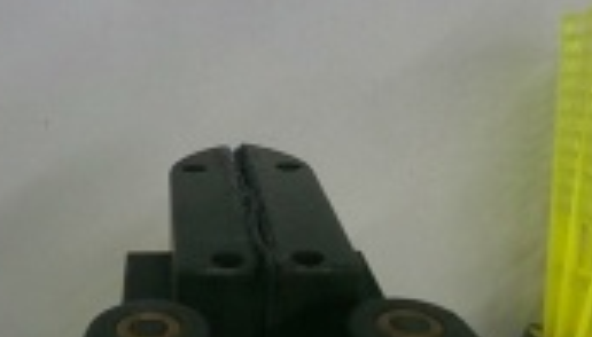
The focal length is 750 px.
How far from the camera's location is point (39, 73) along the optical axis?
0.154m

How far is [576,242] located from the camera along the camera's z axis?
0.138 metres

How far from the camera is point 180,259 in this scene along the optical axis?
91 millimetres

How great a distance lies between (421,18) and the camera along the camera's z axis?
171 mm

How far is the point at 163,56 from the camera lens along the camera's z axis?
0.523 ft

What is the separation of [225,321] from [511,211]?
0.096m

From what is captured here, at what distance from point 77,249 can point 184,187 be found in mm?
45

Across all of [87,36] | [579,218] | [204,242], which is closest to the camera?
[204,242]

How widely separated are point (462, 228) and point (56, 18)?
0.097 m

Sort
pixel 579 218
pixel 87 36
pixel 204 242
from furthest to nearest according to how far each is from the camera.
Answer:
1. pixel 87 36
2. pixel 579 218
3. pixel 204 242

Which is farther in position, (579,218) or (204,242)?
(579,218)

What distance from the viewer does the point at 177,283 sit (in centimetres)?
8.8

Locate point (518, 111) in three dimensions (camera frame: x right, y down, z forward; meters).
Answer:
(0.047, -0.012, 0.171)

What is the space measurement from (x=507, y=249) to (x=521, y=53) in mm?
43

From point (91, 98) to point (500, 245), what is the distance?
0.302ft

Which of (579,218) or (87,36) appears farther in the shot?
(87,36)

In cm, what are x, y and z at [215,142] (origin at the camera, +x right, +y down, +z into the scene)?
(-1.7, -0.5, 15.8)

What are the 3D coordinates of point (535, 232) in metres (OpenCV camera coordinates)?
(0.050, 0.014, 0.167)

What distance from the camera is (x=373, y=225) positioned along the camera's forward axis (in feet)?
0.530

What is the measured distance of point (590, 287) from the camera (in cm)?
13.5

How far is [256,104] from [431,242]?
4.7 cm

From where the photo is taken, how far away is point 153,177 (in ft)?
0.509

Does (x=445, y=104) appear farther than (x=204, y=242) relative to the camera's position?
Yes
